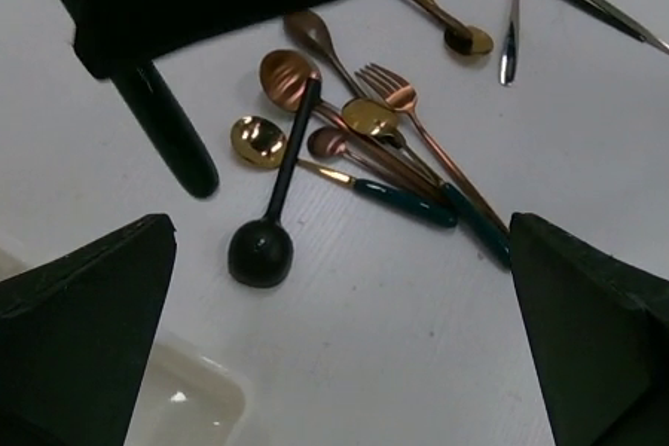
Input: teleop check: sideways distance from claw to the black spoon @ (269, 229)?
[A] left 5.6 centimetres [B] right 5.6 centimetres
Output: A
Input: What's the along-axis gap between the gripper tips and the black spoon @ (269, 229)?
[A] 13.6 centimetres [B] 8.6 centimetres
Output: A
